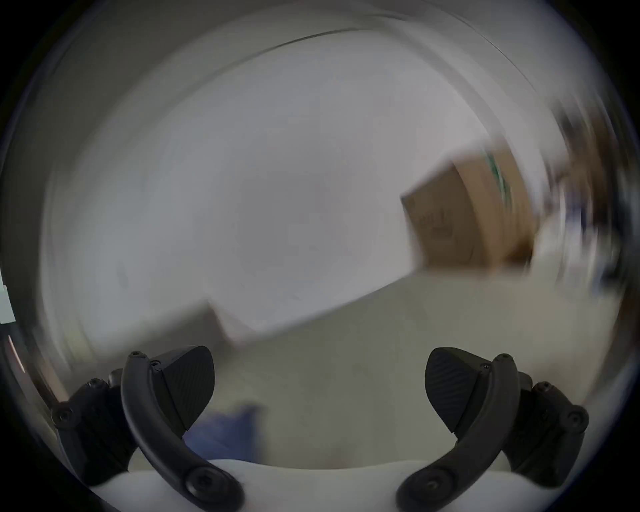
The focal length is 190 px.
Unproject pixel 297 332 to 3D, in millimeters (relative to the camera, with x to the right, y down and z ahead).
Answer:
(-113, 386, 905)

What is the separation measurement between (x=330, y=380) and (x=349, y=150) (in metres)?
1.328

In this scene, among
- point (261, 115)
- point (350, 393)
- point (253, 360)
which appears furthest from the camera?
point (261, 115)

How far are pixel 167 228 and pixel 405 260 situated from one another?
182.2 centimetres

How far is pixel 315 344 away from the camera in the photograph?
0.714 meters

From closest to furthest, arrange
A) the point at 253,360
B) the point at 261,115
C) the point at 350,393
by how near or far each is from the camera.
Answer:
1. the point at 350,393
2. the point at 253,360
3. the point at 261,115

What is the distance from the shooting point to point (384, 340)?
56.3 centimetres

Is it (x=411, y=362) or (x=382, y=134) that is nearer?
(x=411, y=362)

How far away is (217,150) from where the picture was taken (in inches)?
46.28

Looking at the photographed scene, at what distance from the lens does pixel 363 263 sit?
122.1 centimetres

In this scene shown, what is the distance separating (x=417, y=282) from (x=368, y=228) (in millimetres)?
484

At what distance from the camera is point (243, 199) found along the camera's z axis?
3.914 ft

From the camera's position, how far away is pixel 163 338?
641 mm

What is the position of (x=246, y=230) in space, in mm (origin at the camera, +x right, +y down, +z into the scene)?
(-494, -176, 1201)

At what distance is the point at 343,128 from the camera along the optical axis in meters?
1.177

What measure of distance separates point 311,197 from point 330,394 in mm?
1092

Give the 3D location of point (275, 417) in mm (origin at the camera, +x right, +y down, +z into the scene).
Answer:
(-114, 406, 357)

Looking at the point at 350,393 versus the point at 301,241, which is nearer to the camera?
the point at 350,393

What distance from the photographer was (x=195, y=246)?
1194 mm

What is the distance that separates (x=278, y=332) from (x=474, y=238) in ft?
3.634

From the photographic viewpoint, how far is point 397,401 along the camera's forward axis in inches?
12.07

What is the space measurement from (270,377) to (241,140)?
59.11 inches
